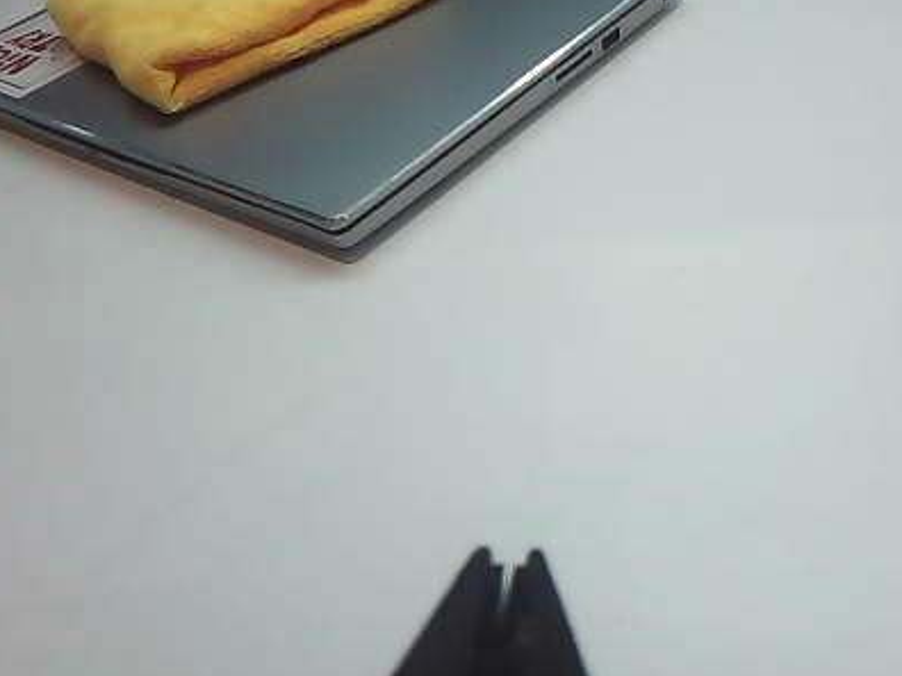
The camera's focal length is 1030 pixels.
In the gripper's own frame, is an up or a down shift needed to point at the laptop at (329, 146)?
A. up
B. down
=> B. down
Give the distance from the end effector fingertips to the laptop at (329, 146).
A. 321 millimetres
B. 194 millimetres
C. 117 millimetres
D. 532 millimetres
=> A. 321 millimetres
